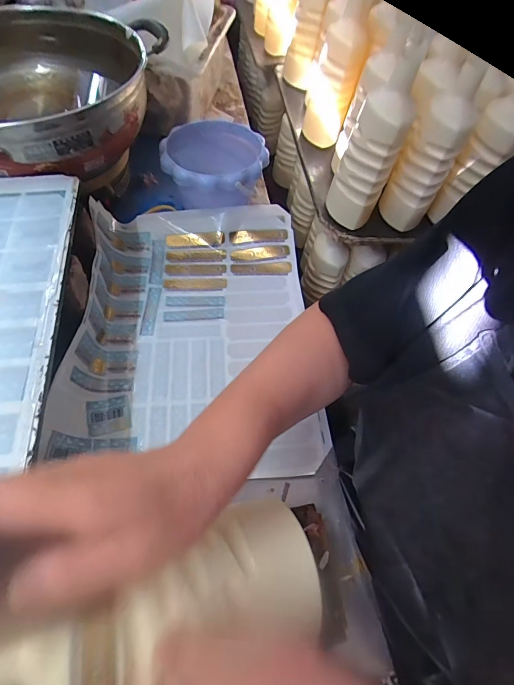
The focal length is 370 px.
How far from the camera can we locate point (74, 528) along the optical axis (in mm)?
169

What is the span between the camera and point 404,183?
0.54 meters

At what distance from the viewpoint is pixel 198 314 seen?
517 millimetres

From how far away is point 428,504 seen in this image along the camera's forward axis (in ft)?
0.81

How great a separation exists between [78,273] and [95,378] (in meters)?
0.13

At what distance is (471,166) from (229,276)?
393 mm

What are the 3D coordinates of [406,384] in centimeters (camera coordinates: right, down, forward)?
(11.4, 3.2, 28.0)

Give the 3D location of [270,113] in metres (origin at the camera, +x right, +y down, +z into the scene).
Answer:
(0.038, -0.672, 1.076)

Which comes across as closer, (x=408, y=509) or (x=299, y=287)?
(x=408, y=509)

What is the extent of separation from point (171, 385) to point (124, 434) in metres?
0.08

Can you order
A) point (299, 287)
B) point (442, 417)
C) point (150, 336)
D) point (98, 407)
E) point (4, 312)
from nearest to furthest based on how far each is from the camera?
point (442, 417) → point (4, 312) → point (98, 407) → point (150, 336) → point (299, 287)

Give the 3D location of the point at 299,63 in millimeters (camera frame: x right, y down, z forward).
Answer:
(95, -624, 819)

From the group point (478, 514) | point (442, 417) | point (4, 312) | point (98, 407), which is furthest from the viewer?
point (98, 407)

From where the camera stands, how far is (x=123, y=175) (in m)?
0.59

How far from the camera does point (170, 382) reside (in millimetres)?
460

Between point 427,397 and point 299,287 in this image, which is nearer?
point 427,397

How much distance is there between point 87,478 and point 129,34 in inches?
24.11

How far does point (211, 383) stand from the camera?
1.504 feet

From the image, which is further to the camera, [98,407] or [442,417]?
[98,407]

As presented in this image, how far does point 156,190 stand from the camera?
2.116 ft

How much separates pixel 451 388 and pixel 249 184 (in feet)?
1.34

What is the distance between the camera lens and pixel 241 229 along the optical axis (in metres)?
0.57

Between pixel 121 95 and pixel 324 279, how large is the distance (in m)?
0.45
